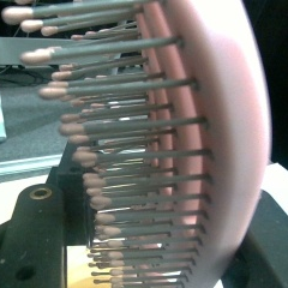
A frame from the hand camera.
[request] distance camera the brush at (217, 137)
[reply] 5.3 cm.
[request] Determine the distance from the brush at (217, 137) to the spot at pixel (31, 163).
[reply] 126.5 cm.
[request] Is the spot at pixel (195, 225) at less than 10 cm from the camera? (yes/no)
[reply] Yes.
